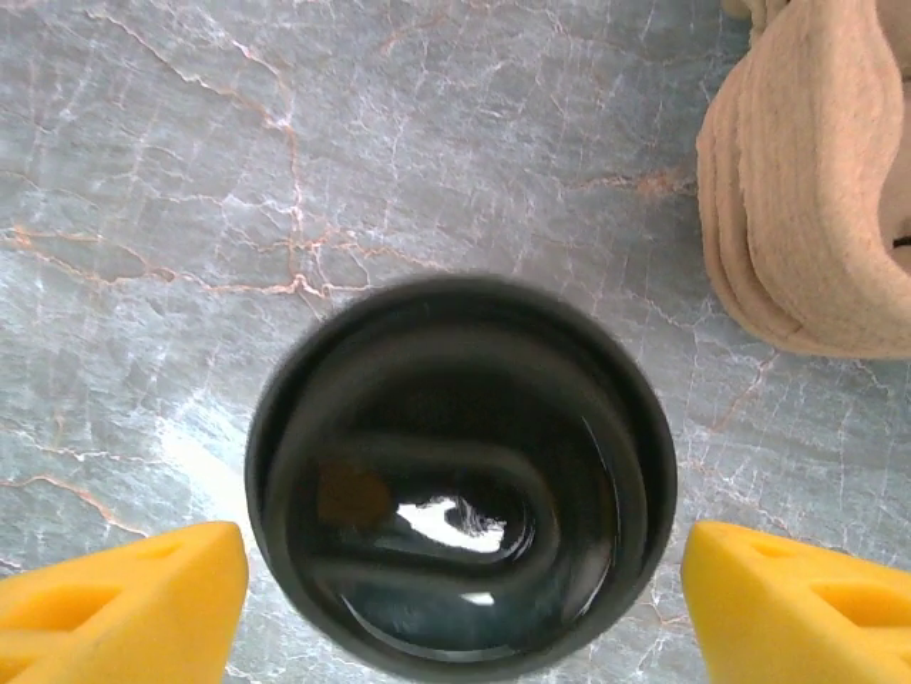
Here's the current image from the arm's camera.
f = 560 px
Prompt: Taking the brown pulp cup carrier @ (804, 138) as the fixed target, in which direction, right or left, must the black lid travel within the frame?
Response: Right

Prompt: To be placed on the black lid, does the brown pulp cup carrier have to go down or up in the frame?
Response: Down

